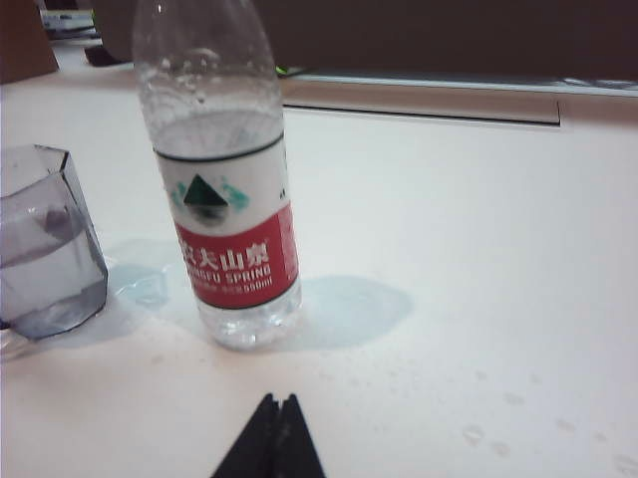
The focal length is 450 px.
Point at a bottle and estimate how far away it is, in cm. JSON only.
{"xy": [202, 57], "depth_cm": 17.9}
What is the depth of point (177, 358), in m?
0.264
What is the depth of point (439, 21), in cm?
61.9
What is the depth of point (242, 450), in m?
0.080
